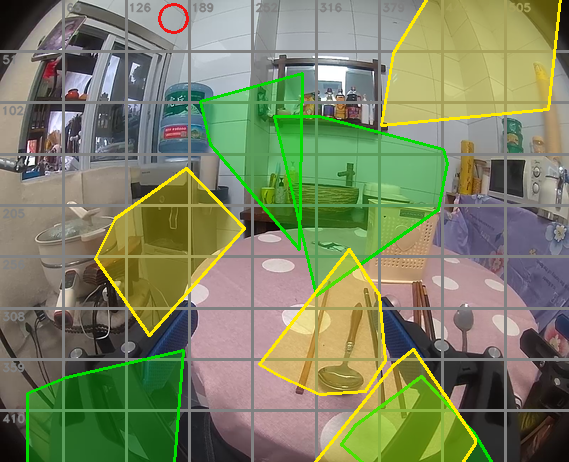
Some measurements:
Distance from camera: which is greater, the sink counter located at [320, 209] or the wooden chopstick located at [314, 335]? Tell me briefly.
The sink counter is the farther one.
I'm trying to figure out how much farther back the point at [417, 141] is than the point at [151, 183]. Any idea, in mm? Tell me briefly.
307 millimeters.
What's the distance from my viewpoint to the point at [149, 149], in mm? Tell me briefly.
It's about 958 millimeters away.
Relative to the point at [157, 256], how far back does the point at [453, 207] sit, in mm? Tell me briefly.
I'd say 156 millimeters.
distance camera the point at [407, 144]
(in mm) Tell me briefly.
Maybe 1197 millimeters.
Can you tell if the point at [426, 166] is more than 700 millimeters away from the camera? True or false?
True
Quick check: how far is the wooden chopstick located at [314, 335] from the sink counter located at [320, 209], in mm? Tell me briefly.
829 millimeters or so.
